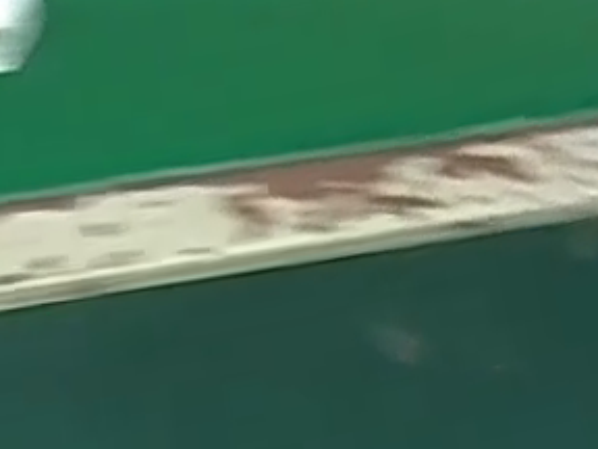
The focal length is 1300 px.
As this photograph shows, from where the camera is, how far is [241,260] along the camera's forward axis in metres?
0.455

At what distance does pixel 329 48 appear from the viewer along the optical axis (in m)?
0.841

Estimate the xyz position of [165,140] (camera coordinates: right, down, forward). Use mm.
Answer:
(-89, -56, 860)

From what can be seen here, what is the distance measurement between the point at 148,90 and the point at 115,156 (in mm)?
49

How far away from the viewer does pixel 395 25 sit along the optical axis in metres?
0.831

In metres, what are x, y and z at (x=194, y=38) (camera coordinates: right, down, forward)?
(-0.069, -0.123, 0.849)

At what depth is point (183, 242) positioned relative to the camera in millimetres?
459

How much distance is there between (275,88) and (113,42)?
111 mm

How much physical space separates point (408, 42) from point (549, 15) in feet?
0.294

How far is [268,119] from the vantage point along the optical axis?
2.808 ft

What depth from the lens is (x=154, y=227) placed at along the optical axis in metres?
0.464

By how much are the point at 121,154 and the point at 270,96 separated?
0.107 meters

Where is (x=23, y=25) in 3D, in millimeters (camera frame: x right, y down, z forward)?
(-111, -80, 519)

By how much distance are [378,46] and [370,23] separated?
16 mm

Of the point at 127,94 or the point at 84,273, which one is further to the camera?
the point at 127,94

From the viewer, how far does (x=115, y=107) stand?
0.852 metres

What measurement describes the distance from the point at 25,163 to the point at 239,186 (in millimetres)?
388

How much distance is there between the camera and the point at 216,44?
0.850 m

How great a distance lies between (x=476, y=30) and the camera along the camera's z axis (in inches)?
32.29
